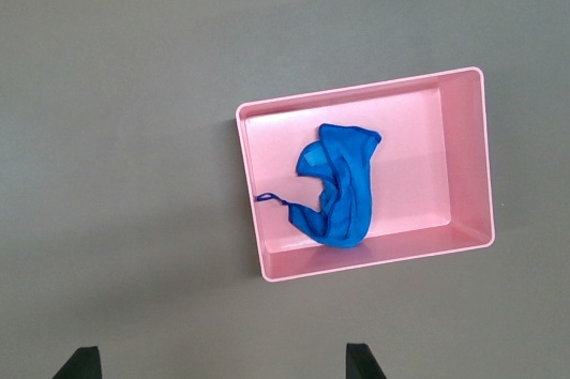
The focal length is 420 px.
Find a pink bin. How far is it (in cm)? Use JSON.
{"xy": [431, 160], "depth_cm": 64.1}
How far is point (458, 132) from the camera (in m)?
0.595
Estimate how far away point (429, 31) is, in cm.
61.1
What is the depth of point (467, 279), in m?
0.672
